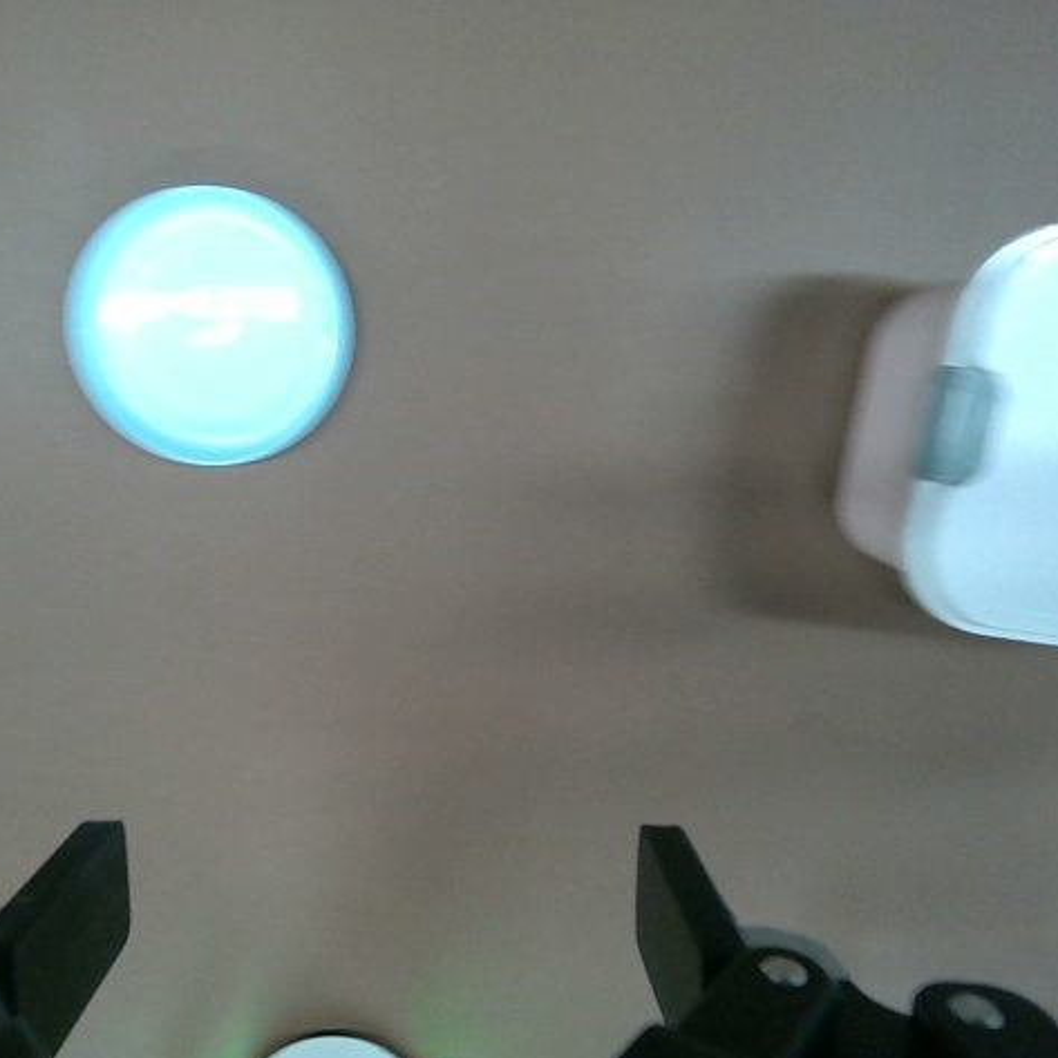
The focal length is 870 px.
Set the gripper width for the light blue plate at pixel <209, 300>: how wide is it (centimetres)? Leave out the unit.

19.4

depth from camera for the light blue plate at pixel <209, 300>
(Unit: centimetres) Leave out the unit.

59.1

